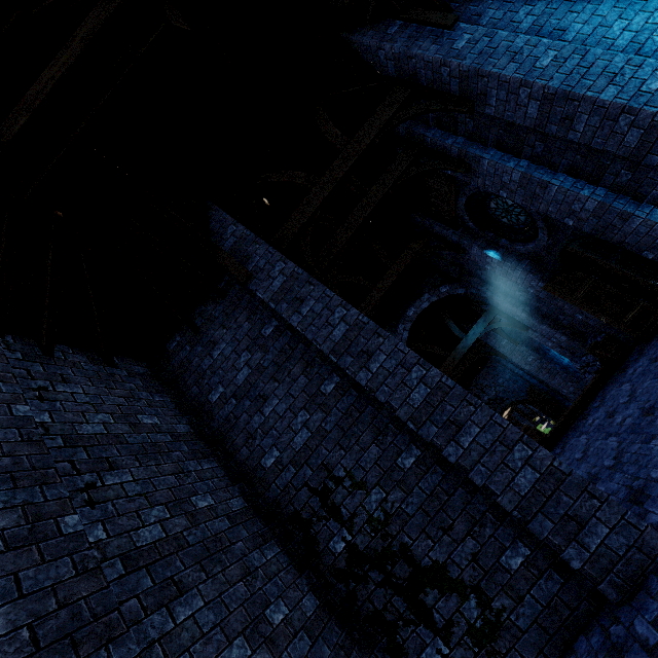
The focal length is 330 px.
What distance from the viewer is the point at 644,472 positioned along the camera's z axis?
4.50 m

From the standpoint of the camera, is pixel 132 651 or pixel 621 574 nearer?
pixel 132 651

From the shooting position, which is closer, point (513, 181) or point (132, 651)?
point (132, 651)

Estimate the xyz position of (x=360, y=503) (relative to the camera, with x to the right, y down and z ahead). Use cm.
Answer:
(44, 242, 457)

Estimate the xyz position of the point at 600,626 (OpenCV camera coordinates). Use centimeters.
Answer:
(273, 298, 330)

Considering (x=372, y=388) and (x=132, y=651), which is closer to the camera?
(x=132, y=651)

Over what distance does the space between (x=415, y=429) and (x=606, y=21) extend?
23.3ft

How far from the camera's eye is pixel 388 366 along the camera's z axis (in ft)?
15.3

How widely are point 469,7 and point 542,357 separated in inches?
630

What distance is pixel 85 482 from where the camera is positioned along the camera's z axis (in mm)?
3389

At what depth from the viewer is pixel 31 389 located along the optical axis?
3.94 m

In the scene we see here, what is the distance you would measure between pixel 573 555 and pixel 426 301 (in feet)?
36.0

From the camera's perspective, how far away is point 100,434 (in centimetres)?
408

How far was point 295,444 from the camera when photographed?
512 cm

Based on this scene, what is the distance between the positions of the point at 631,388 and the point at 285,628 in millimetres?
7962

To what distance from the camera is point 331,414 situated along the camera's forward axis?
5051mm

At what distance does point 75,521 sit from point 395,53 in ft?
28.2

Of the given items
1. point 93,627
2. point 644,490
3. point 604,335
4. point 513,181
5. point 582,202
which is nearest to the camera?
point 93,627

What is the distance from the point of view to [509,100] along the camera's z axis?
5570 mm

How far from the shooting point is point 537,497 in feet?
12.1

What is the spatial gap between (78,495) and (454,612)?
436 cm

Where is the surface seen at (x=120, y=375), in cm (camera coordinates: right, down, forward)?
(-347, 78, 549)

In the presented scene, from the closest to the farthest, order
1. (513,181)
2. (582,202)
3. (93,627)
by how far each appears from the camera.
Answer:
(93,627) → (582,202) → (513,181)
